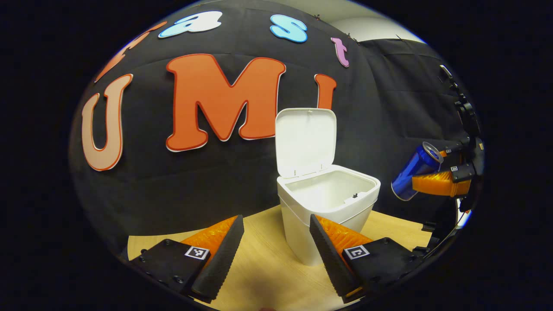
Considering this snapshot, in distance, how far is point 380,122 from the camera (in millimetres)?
728

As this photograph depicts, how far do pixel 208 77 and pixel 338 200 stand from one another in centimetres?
56.7

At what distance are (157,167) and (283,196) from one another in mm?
355

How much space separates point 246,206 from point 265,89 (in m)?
0.498

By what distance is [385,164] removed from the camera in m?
0.731

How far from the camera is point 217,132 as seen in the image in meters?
0.357

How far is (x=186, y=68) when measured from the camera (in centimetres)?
23.1

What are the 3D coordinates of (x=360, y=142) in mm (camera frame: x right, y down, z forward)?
(523, -109, 736)

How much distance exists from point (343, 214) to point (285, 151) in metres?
0.224

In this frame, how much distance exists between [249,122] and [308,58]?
1.411 ft

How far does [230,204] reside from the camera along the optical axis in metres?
0.477

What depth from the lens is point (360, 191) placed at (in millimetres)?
314

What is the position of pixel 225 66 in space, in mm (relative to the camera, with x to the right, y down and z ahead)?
(-144, -297, 293)

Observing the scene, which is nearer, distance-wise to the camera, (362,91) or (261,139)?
(261,139)

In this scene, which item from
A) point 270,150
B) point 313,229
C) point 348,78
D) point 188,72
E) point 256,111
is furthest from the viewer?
point 348,78

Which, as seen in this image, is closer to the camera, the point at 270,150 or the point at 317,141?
the point at 317,141

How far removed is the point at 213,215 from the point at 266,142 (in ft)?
1.220

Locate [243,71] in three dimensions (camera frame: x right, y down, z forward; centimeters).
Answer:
(-9.8, -29.1, 32.7)

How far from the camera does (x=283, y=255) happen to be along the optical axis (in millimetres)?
363

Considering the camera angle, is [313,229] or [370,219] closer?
[313,229]

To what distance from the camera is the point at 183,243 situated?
65 millimetres

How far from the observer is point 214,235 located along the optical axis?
0.306ft

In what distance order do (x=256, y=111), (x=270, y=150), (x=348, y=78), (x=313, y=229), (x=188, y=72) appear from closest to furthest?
1. (x=313, y=229)
2. (x=188, y=72)
3. (x=256, y=111)
4. (x=270, y=150)
5. (x=348, y=78)
